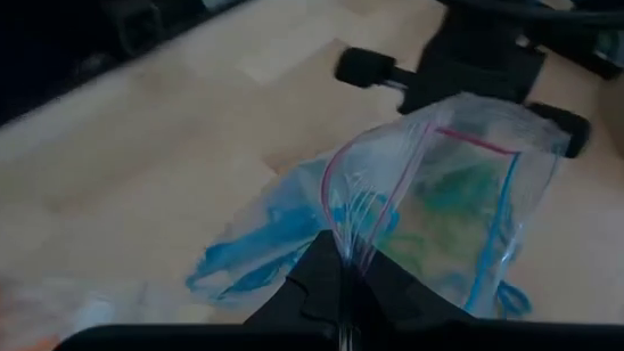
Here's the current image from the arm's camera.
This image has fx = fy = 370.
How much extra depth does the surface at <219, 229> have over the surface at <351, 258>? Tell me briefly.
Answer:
The difference in camera distance, the surface at <219, 229> minus the surface at <351, 258>, is 20.8 cm.
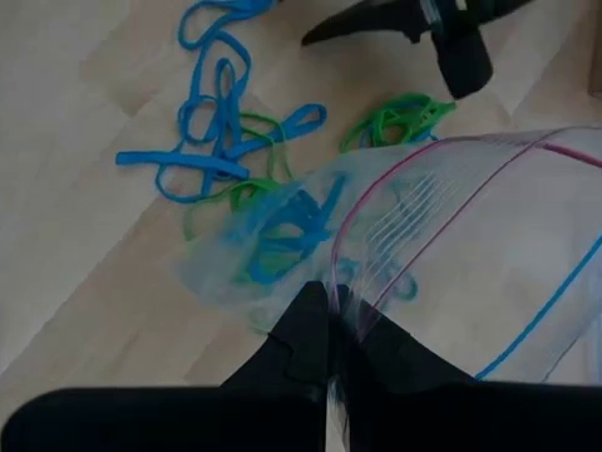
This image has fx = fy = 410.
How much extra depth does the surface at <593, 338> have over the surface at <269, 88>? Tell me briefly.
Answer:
The difference in camera distance, the surface at <593, 338> minus the surface at <269, 88>, is 10.1 cm.
